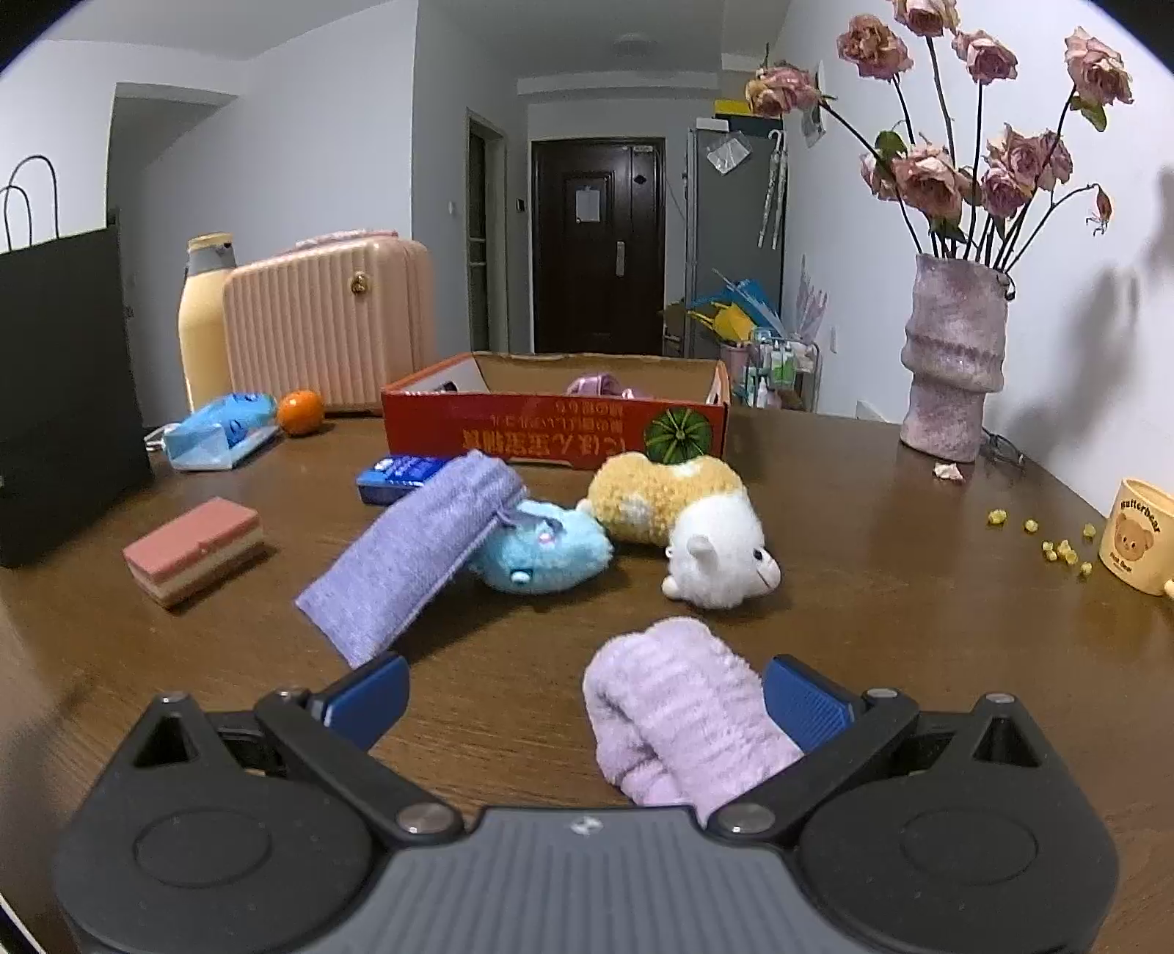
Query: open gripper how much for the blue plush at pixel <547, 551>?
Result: 5 cm.
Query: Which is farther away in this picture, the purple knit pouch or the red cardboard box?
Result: The red cardboard box.
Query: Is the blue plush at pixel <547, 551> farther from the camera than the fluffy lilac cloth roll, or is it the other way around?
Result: The blue plush.
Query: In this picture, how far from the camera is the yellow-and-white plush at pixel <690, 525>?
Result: 31 cm.
